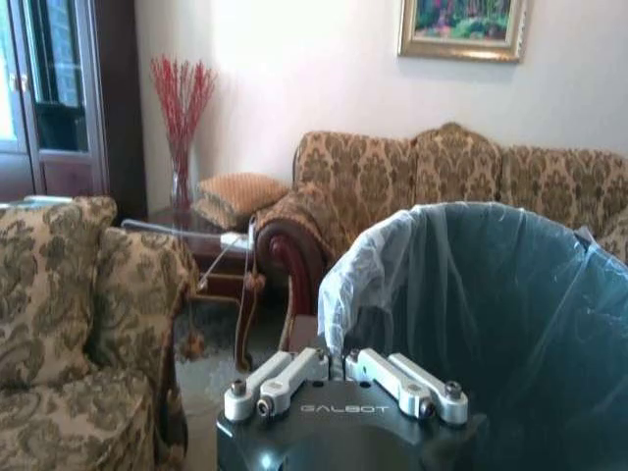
How far is the surface at 573,24 from me, looking through this camera in meters? Reply in plain English. Somewhere near 2.17 meters.
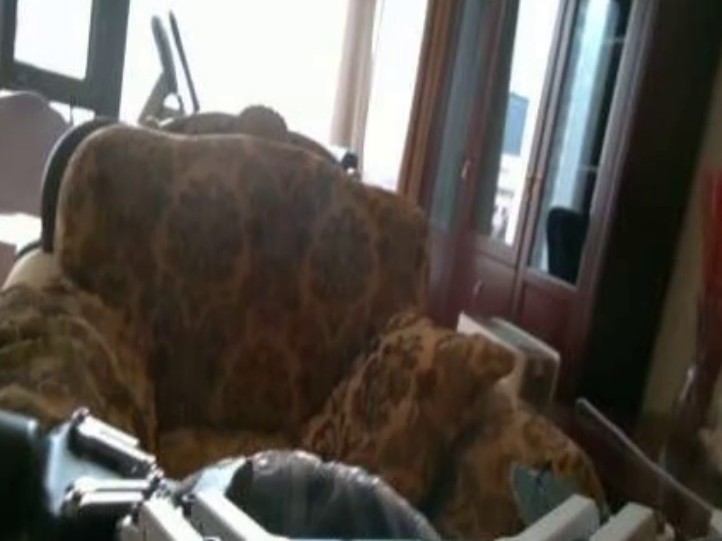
How far is the surface at 234,272 from me, looking through this camera in meters? Reply in plain English. Somewhere near 1.43 meters.
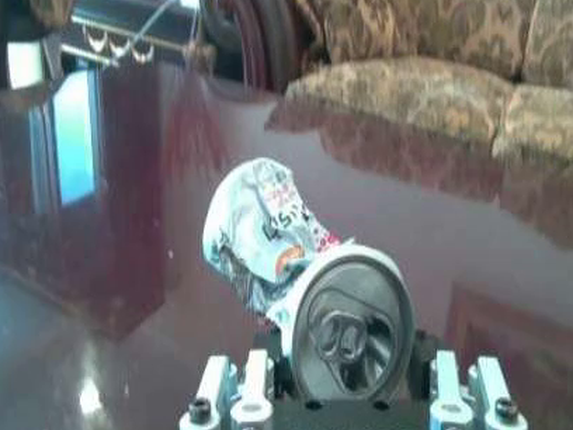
How far is the surface at 461,117 from me, looking through this camera in meters? Reply in plain English. Somewhere near 1.07 meters.
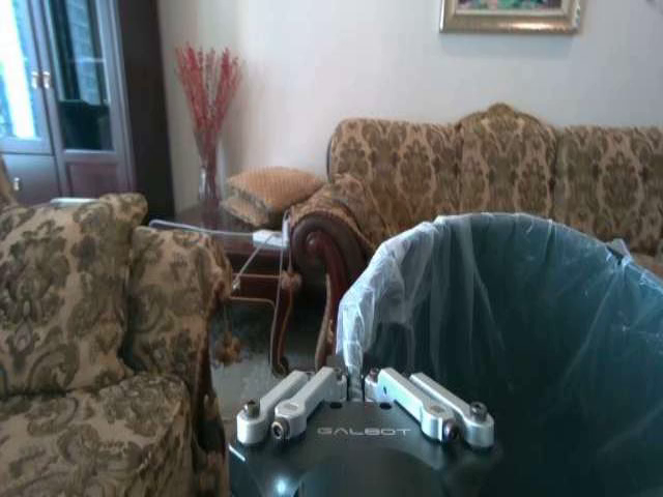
How far is the surface at 599,268 from me, looking through this camera in meters? Reply in plain English. Somewhere near 0.24 meters.
